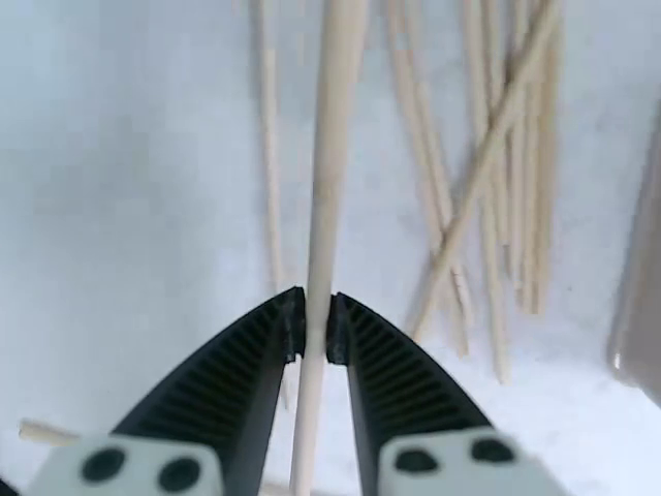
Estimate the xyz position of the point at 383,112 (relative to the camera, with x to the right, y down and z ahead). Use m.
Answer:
(0.016, -0.049, 0.169)

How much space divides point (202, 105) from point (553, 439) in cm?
21.6

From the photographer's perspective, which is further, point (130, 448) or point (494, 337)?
point (494, 337)

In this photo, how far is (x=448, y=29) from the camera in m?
0.159

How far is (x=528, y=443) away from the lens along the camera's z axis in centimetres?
22.5

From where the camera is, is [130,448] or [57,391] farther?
[57,391]

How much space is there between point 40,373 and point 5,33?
0.447 feet

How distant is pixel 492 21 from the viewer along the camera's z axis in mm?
158

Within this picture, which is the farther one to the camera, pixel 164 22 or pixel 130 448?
pixel 164 22

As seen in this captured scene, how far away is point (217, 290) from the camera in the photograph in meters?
0.192

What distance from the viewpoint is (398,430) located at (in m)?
0.086

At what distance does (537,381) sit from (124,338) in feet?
0.603

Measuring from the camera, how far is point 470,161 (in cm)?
17.5

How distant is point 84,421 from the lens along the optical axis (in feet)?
0.693

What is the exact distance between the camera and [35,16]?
0.507ft

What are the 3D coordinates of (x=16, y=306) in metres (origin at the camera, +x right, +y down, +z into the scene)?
(-0.133, 0.024, 0.192)

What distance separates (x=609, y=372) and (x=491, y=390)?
0.178ft
